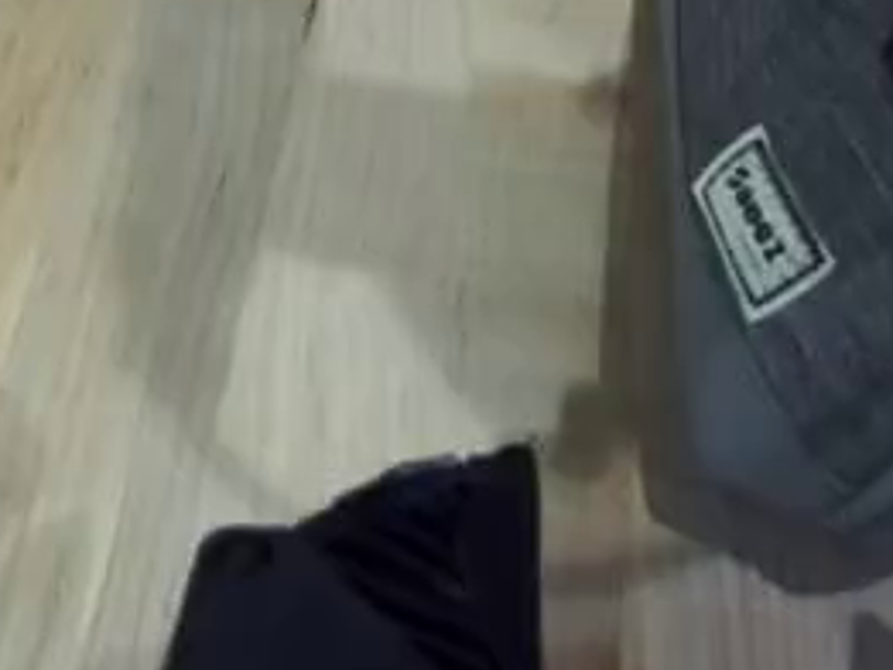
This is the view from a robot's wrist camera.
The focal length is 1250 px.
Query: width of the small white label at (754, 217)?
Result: Just about 0.7 inches.
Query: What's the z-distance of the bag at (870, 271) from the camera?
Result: I'd estimate 9.0 inches.
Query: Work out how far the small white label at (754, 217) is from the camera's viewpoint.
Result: Estimated at 9.9 inches.
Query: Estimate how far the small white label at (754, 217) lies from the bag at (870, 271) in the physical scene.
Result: My estimate is 1.2 inches.
